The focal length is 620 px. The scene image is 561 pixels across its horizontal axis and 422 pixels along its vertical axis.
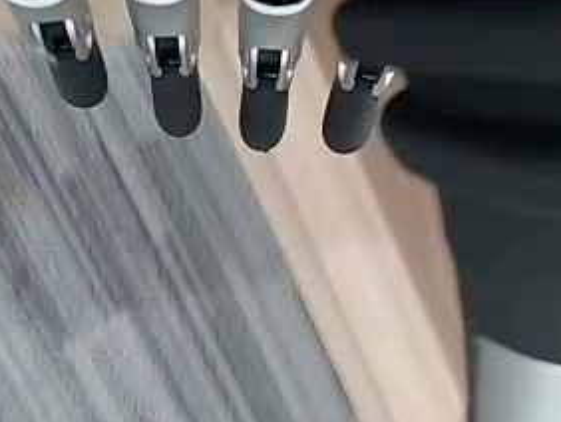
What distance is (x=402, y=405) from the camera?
70.8cm

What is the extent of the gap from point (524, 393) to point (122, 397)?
564 mm

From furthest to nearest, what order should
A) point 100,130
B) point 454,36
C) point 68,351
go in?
point 100,130 > point 68,351 > point 454,36

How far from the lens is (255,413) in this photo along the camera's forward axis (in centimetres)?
66.7

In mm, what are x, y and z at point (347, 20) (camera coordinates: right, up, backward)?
(7, 20, -73)

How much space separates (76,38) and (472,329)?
11.3 cm

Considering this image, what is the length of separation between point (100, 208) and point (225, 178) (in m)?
0.155

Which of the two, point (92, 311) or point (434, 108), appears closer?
point (434, 108)

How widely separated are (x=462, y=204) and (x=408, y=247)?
70.4 cm

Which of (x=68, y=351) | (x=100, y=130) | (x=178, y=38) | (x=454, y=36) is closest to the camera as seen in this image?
(x=454, y=36)

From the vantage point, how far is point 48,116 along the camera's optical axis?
60.7 centimetres

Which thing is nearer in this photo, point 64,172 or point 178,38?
point 178,38

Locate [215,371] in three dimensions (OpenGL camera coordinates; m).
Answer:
(-0.069, -0.172, -0.650)

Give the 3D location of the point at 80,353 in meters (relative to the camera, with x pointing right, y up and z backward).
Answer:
(-0.192, -0.135, -0.569)

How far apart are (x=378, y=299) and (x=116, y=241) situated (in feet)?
0.998

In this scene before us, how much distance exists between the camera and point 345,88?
0.153m

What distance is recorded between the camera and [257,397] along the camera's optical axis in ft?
2.207

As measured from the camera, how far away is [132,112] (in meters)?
0.661

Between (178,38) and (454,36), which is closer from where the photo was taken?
(454,36)

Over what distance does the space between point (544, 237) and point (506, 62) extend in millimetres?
17

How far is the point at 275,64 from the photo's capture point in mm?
165

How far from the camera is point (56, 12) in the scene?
135 millimetres

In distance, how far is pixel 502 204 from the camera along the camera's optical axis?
2.56 inches
